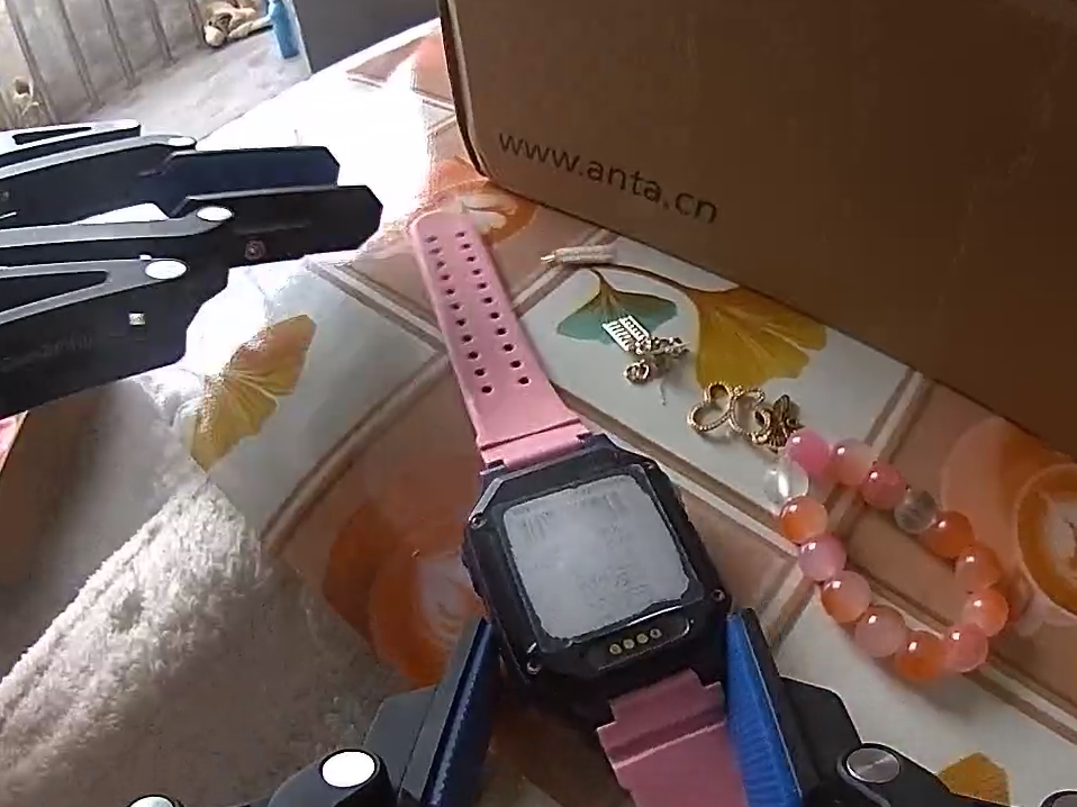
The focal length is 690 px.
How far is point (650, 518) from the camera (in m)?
0.122
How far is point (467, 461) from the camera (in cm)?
16.2
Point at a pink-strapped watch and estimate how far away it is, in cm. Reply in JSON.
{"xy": [608, 606], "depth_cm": 11.3}
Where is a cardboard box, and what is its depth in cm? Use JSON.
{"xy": [939, 114], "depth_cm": 11.0}
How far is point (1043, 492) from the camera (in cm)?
15.9
